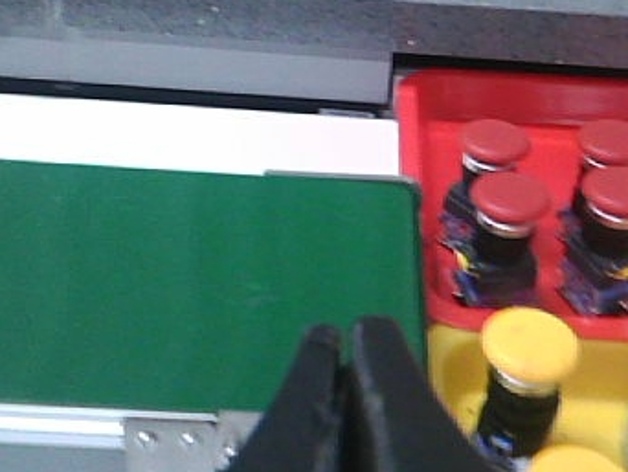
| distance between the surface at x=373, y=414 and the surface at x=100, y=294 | 30.1 cm |
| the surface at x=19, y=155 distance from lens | 57.2 cm |
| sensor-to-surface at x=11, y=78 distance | 62.8 cm |
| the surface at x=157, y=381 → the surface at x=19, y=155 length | 28.3 cm |
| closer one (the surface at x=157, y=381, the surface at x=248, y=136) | The surface at x=157, y=381 |
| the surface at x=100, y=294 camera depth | 37.7 cm |
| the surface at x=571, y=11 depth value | 55.5 cm |
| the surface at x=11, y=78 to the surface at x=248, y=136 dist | 17.4 cm |
